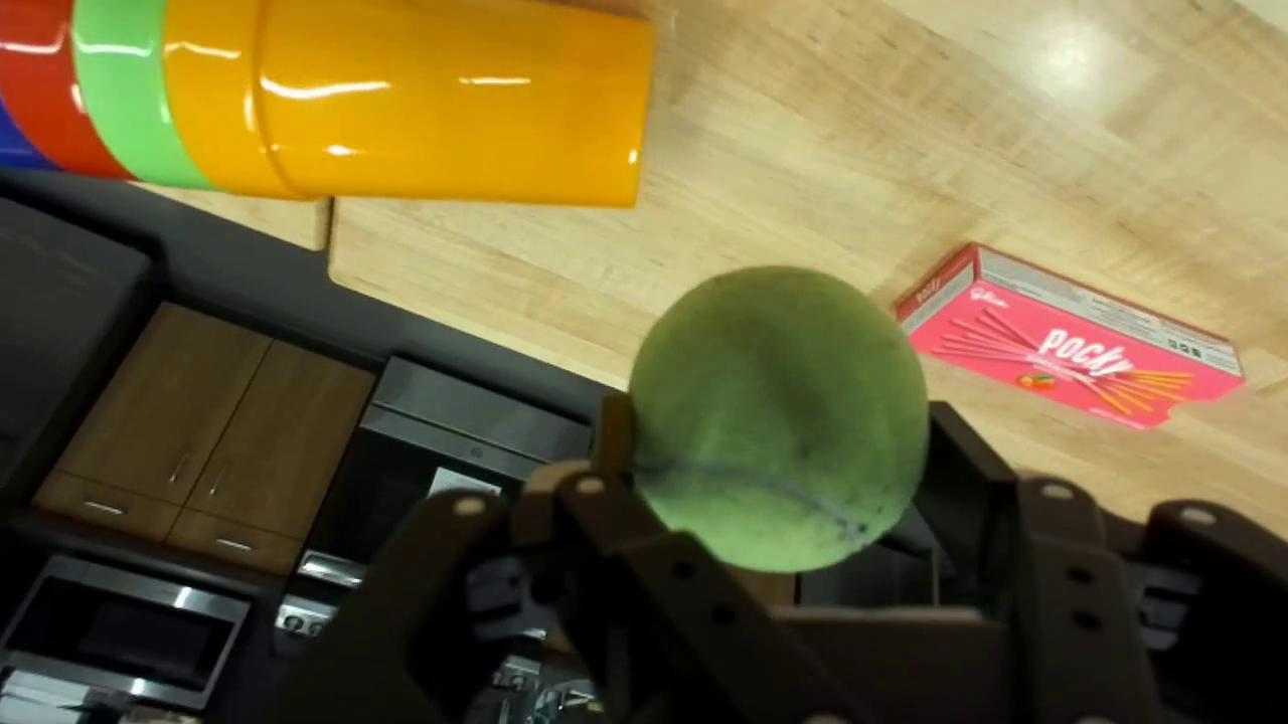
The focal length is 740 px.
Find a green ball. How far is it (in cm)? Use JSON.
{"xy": [781, 402], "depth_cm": 14.4}
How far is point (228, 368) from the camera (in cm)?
235.9
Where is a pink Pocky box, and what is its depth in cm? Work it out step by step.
Pixel: (1087, 346)
Endpoints: (915, 285), (1223, 396)
Size in pixels = √((1223 − 915)² + (396 − 285)²) = 327 px
Real size ≈ 15.4 cm
Depth = focal length × real size / size in pixels = 740 × 15.4 / 327 = 34.9 cm
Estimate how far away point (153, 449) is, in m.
2.165
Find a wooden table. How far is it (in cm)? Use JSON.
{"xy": [784, 192], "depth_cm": 33.1}
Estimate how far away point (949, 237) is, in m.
0.335
